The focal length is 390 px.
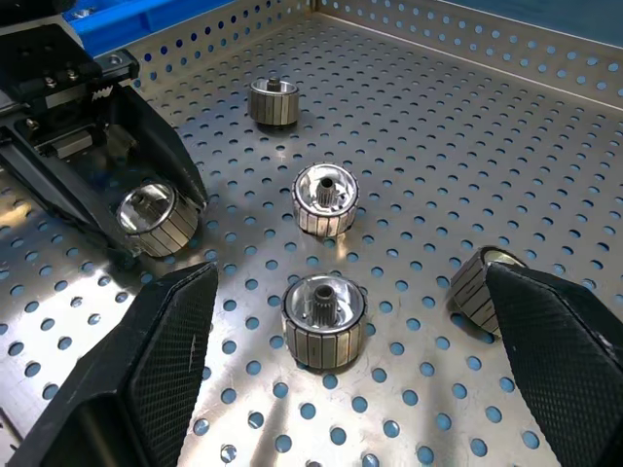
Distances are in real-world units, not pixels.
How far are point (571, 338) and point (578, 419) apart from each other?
0.01 meters

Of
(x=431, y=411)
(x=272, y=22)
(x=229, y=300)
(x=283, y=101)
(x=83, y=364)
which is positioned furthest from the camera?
(x=272, y=22)

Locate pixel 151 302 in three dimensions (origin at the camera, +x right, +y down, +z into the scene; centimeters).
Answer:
(-2.9, 1.3, 7.3)

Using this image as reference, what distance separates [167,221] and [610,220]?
0.25 m

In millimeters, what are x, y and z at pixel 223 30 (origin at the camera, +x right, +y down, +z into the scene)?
(-71, -180, 336)

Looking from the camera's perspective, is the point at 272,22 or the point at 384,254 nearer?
the point at 384,254

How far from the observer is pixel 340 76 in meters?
0.33

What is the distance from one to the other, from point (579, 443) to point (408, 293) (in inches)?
5.01

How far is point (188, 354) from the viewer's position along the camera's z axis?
0.254 feet

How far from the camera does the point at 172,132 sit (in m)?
0.20

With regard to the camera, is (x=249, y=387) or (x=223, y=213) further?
(x=223, y=213)

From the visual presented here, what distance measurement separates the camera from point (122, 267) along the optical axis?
199mm

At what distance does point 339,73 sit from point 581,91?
0.663ft

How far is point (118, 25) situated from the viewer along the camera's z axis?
266 mm

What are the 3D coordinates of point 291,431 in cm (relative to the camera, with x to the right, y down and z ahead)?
(-0.5, 7.9, 15.1)

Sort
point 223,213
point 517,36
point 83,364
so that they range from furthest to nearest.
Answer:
point 517,36, point 223,213, point 83,364

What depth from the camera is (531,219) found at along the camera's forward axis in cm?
22.4

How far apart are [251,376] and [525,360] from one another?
4.51 inches

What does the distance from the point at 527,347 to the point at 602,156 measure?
0.816ft

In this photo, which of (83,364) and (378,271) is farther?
(378,271)

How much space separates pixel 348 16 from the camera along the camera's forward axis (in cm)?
39.8

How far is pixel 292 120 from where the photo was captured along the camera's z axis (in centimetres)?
27.5

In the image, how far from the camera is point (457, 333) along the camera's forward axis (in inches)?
7.03
